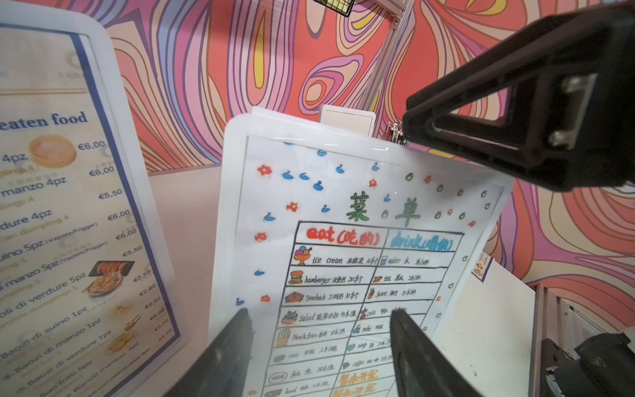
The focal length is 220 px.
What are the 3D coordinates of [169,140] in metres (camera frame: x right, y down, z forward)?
(-0.333, -0.115, 0.493)

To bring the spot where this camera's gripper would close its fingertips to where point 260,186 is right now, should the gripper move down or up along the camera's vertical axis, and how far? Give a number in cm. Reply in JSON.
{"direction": "up", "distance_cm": 5.5}

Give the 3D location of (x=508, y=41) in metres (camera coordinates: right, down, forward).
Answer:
(0.095, -0.073, 0.111)

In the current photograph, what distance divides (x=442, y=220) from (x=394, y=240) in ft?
0.13

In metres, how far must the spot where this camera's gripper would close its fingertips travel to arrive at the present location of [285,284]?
0.06

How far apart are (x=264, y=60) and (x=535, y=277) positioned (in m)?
0.91

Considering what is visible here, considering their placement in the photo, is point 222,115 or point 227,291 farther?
point 222,115

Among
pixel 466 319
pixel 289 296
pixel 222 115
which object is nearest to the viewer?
pixel 289 296

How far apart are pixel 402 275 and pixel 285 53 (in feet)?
1.89

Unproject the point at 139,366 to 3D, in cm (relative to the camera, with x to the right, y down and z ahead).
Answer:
(-18.0, 16.1, 22.3)

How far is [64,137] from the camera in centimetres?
13.9

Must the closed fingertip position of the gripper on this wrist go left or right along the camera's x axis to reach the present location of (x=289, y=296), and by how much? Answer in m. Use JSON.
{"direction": "left", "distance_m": 0.020}

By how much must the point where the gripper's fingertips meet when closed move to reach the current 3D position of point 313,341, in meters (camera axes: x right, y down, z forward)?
(-0.005, 0.058, 0.081)

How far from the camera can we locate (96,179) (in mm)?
156

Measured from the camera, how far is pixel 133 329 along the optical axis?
0.681 ft

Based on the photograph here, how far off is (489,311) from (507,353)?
3.04 inches

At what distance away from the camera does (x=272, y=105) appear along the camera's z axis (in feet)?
2.03

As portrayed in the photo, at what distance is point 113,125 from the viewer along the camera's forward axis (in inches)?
6.15

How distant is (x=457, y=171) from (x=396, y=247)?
6.5 centimetres

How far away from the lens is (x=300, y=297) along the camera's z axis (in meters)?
0.15

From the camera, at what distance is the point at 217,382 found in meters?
0.07

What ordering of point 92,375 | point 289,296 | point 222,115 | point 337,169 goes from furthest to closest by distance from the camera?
point 222,115 > point 92,375 > point 289,296 > point 337,169

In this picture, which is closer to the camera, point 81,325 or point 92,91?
point 92,91

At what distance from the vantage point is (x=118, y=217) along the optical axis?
0.17 m

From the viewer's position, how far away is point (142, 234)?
0.19 m

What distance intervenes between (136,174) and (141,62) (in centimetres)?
34.8

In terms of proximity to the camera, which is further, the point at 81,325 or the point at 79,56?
the point at 81,325
